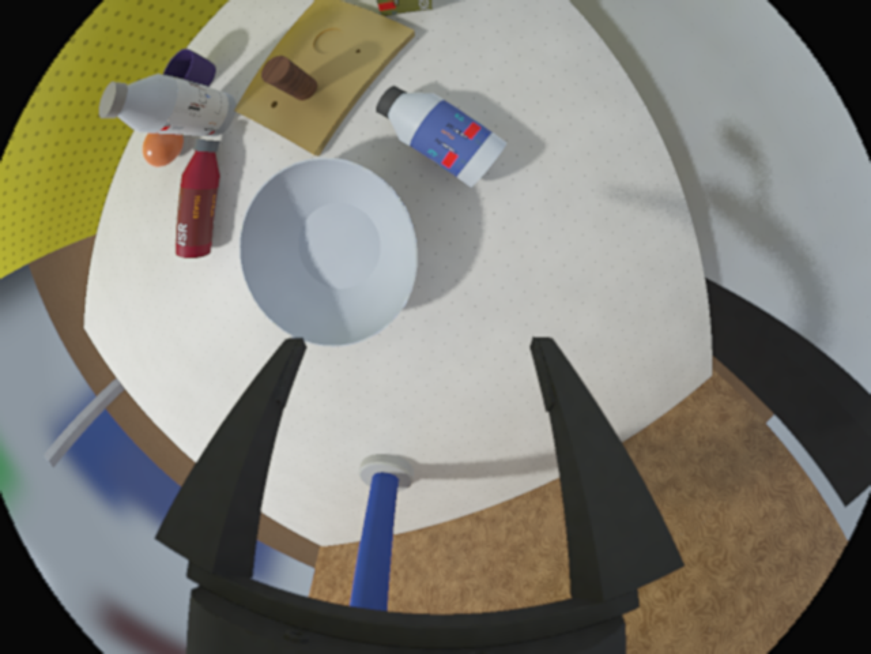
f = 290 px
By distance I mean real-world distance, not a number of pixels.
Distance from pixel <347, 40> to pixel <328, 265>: 9.4 inches
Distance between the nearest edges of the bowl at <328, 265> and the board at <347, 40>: 1.0 inches
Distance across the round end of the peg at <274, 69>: 1.0 inches
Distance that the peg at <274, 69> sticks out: 2.4 inches
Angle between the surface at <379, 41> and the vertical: 90°
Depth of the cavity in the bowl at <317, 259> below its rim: 2.1 inches
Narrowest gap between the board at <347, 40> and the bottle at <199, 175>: 1.4 inches
